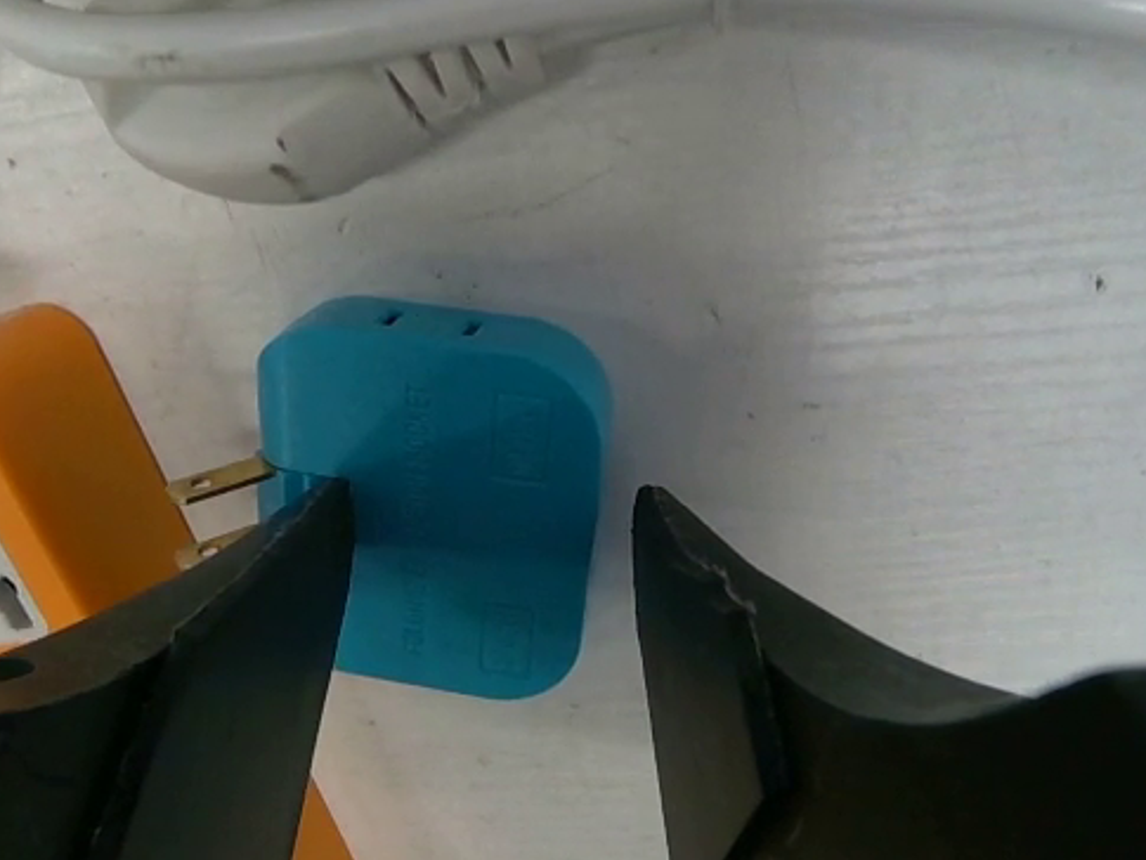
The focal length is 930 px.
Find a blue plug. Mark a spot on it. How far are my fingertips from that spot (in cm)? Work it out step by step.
Where the fingertips would meet: pixel (490, 509), depth ≈ 14.9 cm
Blue plug: pixel (464, 417), depth ≈ 13.8 cm
Ahead = object depth − fingertip depth = 13.8 − 14.9 = -1.1 cm
Right of the fingertips ≈ -0.3 cm
Down from the fingertips ≈ -1.5 cm
Distance = √(ahead² + right² + down²) = √((-1.1)² + (-0.3)² + (-1.5)²) = 1.9 cm
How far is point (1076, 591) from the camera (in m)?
0.150
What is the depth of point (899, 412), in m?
0.143
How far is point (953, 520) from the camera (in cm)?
14.9
